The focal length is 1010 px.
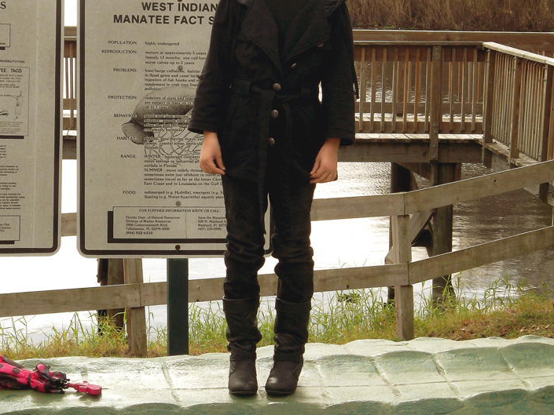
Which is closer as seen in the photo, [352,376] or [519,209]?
[352,376]

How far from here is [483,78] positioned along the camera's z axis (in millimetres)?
12792

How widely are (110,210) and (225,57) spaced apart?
3.90 feet

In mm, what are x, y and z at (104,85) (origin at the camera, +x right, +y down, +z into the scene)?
(-733, -522, 4265)

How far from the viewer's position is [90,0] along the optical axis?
4241 millimetres

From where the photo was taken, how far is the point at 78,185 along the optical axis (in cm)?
430

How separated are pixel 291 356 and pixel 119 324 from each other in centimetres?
647

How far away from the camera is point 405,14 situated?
24589 mm

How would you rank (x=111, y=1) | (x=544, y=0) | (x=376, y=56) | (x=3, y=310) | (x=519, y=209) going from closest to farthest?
(x=111, y=1), (x=3, y=310), (x=376, y=56), (x=519, y=209), (x=544, y=0)

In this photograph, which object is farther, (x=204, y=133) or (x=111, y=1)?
(x=111, y=1)

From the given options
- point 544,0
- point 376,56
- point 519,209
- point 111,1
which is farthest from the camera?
point 544,0

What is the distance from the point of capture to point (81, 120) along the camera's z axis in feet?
14.0

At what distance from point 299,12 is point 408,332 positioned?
423 cm

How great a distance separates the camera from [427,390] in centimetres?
345

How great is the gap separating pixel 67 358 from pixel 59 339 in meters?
4.47

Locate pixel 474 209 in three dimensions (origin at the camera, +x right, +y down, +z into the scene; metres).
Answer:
(3.66, 0.03, 18.82)

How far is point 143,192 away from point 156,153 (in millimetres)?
178

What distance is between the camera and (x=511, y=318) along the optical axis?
7.57 meters

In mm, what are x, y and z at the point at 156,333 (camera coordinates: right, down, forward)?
(-1166, 1226, 9748)

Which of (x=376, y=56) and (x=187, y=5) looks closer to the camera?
(x=187, y=5)

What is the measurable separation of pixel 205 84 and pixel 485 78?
9620 mm

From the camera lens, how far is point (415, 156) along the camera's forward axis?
41.9 ft

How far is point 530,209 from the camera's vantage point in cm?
1861
